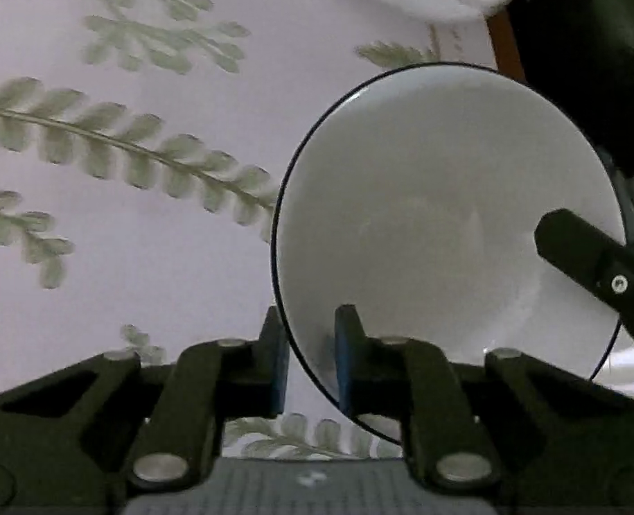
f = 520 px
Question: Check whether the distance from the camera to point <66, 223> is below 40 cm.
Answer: yes

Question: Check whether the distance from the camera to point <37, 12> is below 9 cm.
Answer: no

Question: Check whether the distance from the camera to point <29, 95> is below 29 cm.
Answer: yes

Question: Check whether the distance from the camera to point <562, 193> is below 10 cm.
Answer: no

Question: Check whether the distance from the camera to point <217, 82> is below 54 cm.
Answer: yes

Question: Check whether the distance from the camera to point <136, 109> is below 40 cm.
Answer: yes

